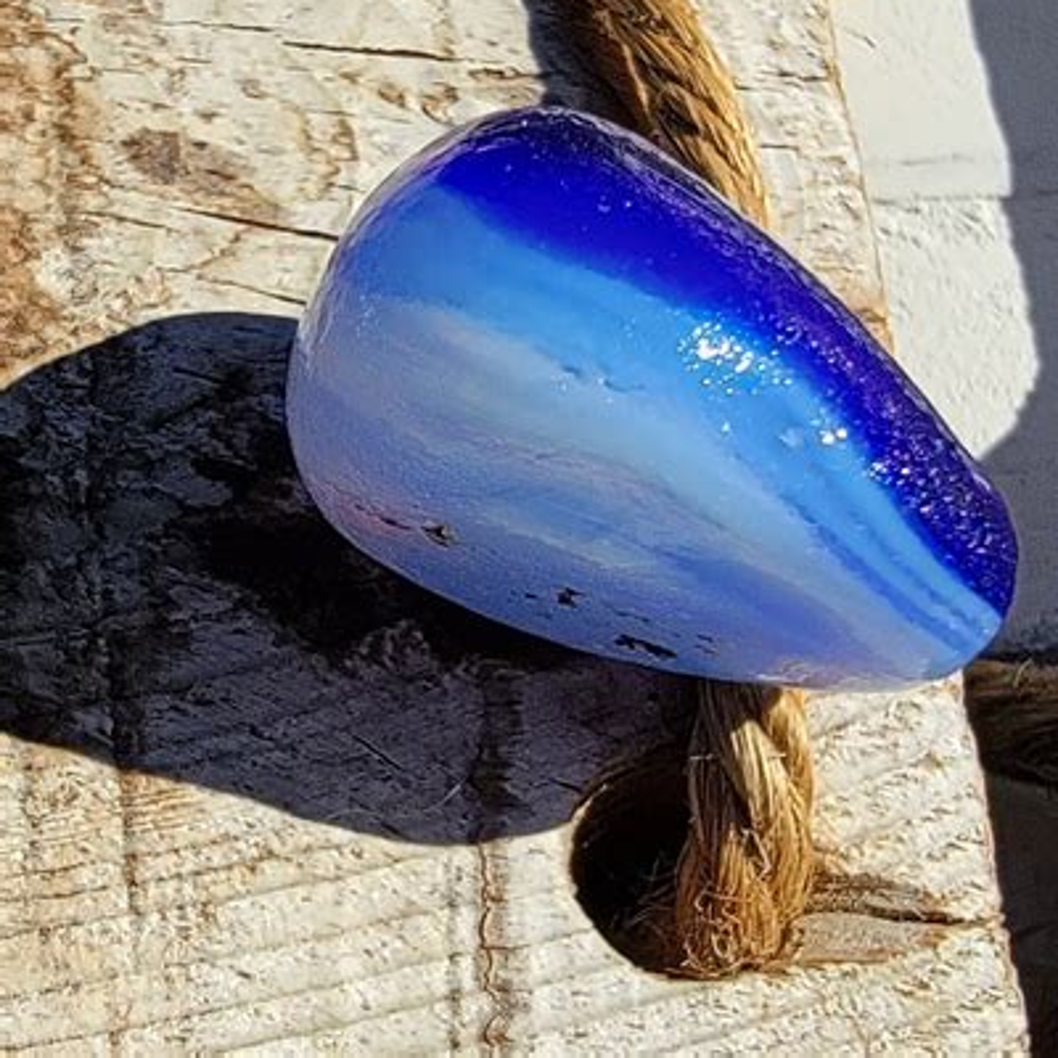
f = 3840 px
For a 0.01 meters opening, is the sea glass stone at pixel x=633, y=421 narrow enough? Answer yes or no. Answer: no
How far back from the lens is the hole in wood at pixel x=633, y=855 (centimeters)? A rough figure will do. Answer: 21 centimeters
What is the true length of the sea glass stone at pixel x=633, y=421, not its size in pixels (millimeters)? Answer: 36 millimeters
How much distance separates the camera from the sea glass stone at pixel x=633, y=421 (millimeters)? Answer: 180 millimeters
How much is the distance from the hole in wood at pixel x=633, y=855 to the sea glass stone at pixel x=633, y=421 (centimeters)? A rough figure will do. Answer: 4 centimeters
